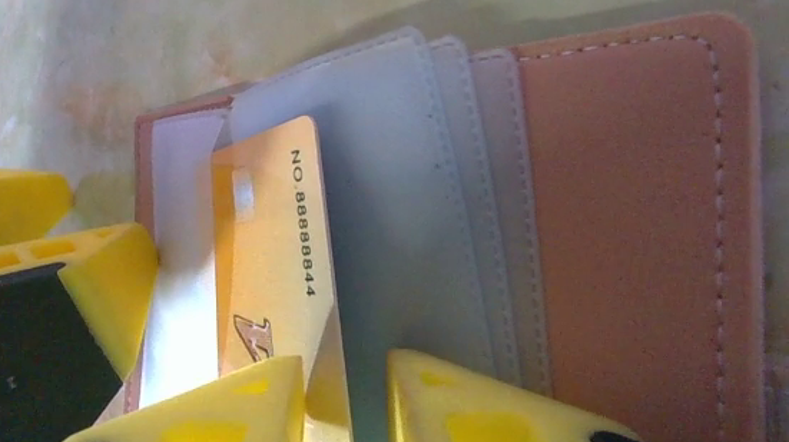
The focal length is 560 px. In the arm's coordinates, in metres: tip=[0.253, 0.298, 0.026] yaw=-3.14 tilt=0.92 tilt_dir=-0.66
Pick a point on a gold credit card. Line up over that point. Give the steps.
Gold credit card: pixel (271, 242)
Spot straight below the gripper: (345, 379)
Error right in the image ~ -0.018 m
Error up in the image ~ 0.022 m
Image right, in the arm's axes = (cos(yaw), sin(yaw)) = (cos(-3.14), sin(-3.14)) = (-1.000, -0.002)
Image up, in the arm's axes = (-sin(yaw), cos(yaw)) = (0.002, -1.000)
Move = error right * image right + error up * image up = -0.018 * (-1.000, -0.002) + 0.022 * (0.002, -1.000) = (0.018, -0.022) m
New position = tip + move = (0.253, 0.298) + (0.018, -0.022) = (0.271, 0.276) m
Length of the move = sqrt(0.018**2 + (-0.022)**2) = 0.028 m
Already lined up (within 0.02 m)? 0.028 >= 0.02, so no
